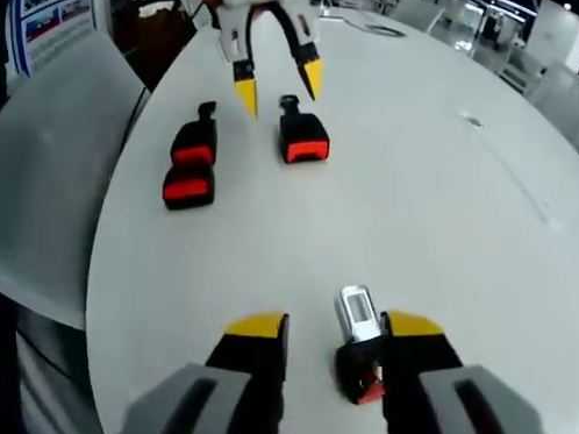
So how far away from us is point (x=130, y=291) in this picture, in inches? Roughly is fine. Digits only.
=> 7
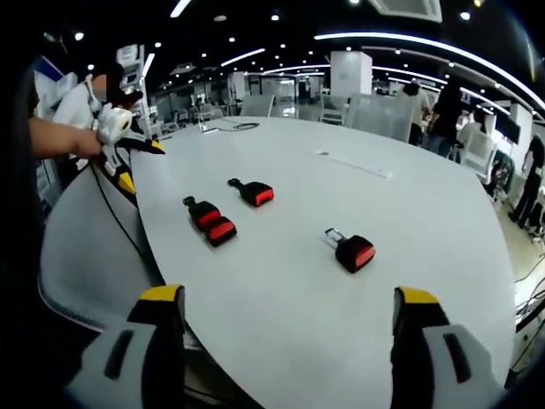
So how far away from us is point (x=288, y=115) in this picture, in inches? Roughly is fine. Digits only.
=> 197
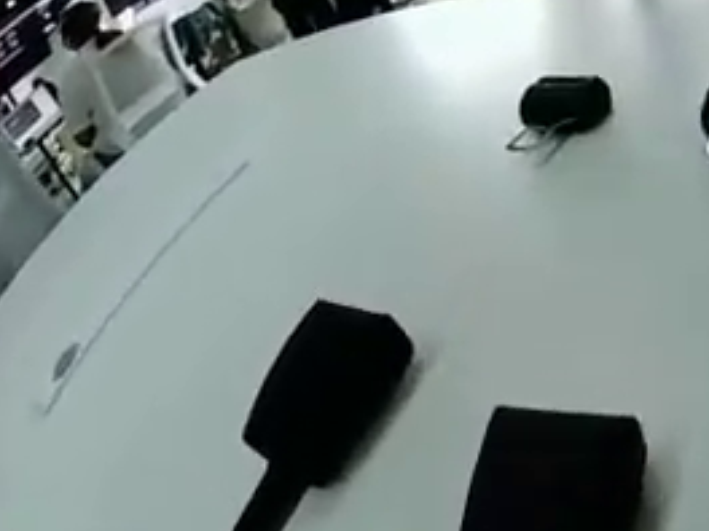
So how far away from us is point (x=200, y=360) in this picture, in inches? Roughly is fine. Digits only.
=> 13
